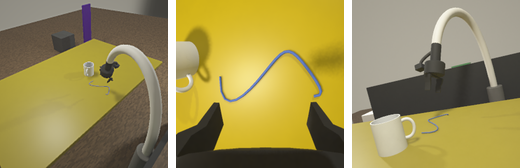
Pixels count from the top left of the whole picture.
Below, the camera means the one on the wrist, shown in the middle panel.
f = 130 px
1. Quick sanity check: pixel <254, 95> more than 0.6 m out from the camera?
No.
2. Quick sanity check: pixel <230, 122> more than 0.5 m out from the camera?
No.
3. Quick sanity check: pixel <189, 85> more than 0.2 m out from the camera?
Yes.
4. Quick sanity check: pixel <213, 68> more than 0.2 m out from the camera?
Yes.
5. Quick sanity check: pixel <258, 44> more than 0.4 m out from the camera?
No.
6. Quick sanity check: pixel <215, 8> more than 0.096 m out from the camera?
Yes.
